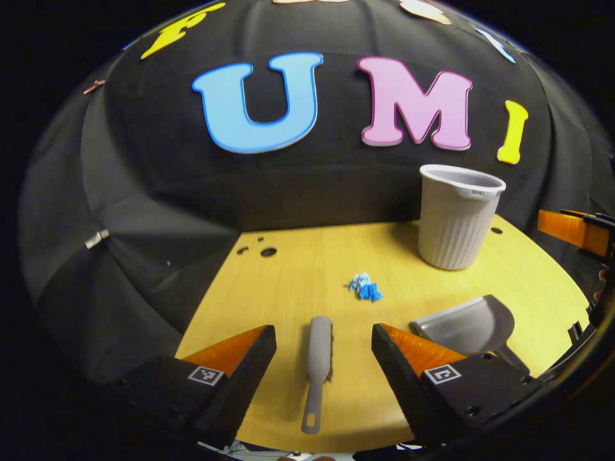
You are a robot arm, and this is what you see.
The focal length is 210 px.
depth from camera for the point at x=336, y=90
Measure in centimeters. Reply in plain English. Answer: From the viewpoint of this photo, the point at x=336, y=90 is 38.7 cm away.
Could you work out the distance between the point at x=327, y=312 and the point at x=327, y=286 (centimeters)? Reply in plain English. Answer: The straight-line distance between the point at x=327, y=312 and the point at x=327, y=286 is 8.5 cm.
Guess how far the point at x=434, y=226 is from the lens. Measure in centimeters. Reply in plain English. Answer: From where the picture was taken, the point at x=434, y=226 is about 40.5 cm away.
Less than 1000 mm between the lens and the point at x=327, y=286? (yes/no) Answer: yes
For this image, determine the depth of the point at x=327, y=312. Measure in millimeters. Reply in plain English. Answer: The point at x=327, y=312 is at a depth of 391 mm.
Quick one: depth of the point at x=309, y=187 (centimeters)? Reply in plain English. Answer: The camera is separated from the point at x=309, y=187 by 57.0 cm.
